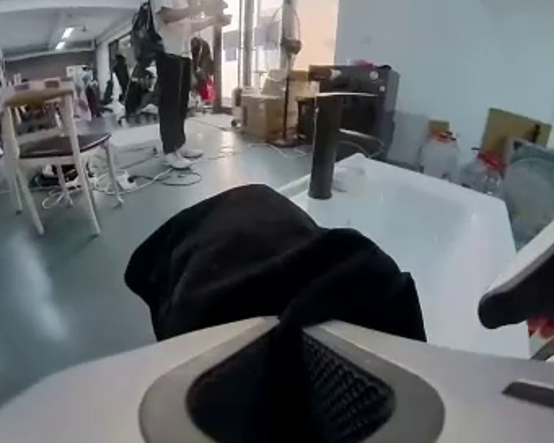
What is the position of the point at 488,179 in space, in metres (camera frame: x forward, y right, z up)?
(1.479, 1.598, 0.280)

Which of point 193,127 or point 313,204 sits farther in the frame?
point 193,127

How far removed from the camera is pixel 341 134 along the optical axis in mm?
365

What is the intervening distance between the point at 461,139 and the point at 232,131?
2.68m

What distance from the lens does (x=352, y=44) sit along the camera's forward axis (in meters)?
2.23

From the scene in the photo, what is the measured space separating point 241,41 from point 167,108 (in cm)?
273.3

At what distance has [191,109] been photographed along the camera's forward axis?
418.2 centimetres

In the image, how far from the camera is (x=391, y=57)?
2.05m

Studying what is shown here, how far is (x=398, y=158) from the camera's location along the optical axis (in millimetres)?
2370

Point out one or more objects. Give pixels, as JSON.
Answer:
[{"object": "bag", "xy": [259, 266]}]

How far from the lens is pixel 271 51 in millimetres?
3124

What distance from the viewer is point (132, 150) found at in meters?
2.23

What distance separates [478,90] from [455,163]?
914mm

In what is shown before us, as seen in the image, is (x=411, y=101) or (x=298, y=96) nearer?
(x=411, y=101)

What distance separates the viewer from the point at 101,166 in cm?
178.3

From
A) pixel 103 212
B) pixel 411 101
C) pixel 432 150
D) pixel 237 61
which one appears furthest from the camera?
pixel 237 61

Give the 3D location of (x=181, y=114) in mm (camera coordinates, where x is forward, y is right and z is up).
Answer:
(1772, -766, 832)

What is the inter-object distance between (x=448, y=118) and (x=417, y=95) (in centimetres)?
39.2
